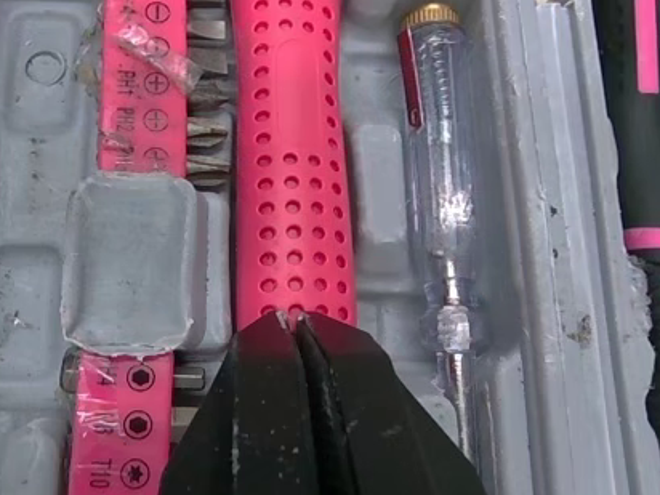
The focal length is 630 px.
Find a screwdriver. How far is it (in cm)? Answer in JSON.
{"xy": [431, 39], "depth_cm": 12.5}
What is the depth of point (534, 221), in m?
0.110
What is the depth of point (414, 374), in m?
0.116
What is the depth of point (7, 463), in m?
0.102
